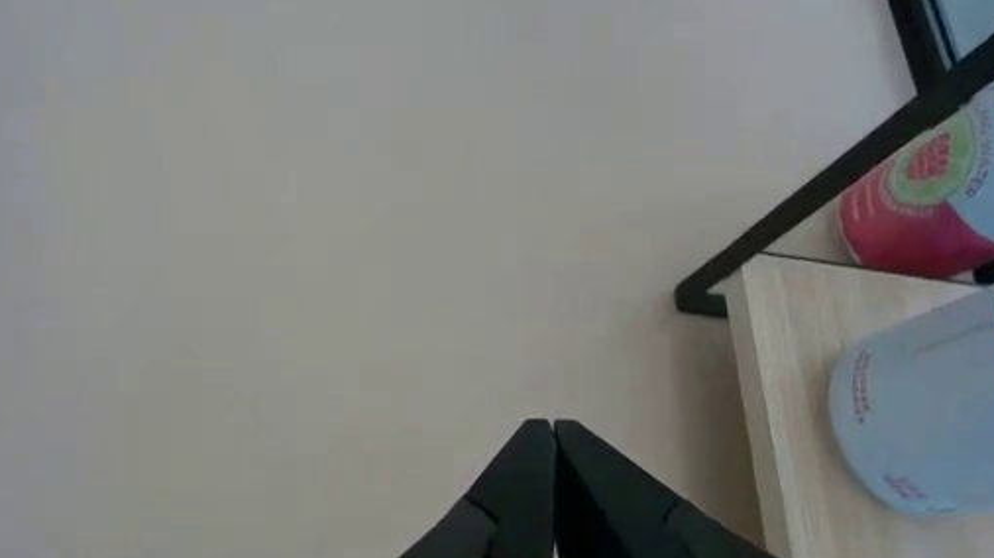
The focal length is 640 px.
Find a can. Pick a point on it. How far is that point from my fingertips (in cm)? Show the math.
Where the fingertips would meet: pixel (557, 450), depth ~ 10.9 cm
Can: pixel (971, 393), depth ~ 17.5 cm
Forward = object depth - fingertip depth = 17.5 - 10.9 = 6.6 cm
Right of the fingertips ~ 12.1 cm
Down from the fingertips ~ -0.4 cm
Distance = sqrt(forward**2 + right**2 + down**2) = sqrt(6.6**2 + 12.1**2 + (-0.4)**2) = 13.8 cm
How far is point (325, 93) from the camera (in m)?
0.262
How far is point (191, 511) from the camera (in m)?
0.192
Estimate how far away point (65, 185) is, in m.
0.216
